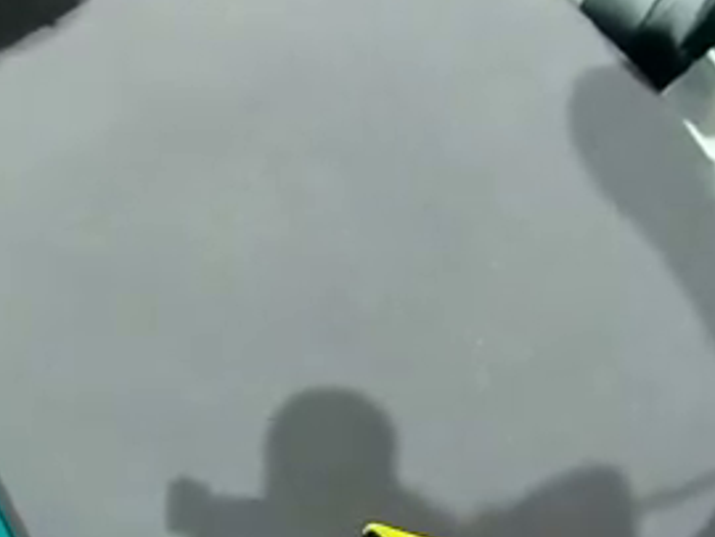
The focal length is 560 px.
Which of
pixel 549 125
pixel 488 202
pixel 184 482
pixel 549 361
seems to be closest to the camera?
pixel 184 482

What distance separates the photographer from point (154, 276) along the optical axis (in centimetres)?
32.9

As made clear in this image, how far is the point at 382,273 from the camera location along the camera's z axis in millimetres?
350

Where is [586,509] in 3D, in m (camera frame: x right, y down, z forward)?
(0.159, 0.144, 0.319)

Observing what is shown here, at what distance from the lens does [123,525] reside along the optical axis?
27.4cm

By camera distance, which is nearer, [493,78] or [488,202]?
[488,202]

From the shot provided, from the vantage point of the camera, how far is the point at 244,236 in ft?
1.14

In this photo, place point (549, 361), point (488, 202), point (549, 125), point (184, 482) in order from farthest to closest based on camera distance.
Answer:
point (549, 125) → point (488, 202) → point (549, 361) → point (184, 482)

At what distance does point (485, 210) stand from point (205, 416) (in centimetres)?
22.7

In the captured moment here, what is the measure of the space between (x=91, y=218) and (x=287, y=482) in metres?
0.21

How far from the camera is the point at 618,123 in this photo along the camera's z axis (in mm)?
426

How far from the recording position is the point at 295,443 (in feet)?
1.01

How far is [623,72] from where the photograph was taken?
45.1cm

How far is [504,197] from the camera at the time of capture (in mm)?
383

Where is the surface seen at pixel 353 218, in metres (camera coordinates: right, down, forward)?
(-0.002, -0.032, 0.360)

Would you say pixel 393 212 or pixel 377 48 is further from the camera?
pixel 377 48

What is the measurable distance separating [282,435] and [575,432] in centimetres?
19.0

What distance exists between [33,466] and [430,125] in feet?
1.15

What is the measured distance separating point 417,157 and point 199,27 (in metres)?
0.20

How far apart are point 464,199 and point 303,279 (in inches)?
4.93

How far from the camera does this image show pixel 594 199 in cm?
39.5

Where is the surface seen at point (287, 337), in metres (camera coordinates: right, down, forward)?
(-0.041, 0.040, 0.328)
